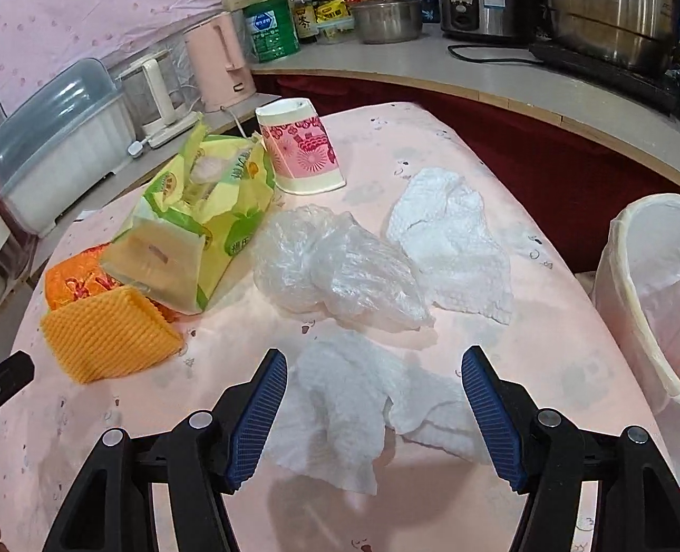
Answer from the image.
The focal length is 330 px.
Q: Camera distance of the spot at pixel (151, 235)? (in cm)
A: approximately 18.7 cm
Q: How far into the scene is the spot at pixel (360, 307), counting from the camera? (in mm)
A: approximately 165 mm
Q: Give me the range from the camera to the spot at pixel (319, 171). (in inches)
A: approximately 11.2 in
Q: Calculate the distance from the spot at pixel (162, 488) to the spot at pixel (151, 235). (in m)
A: approximately 0.161 m
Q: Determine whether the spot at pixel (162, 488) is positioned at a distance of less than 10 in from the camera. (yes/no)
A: yes
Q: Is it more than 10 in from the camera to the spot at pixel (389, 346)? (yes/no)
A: no
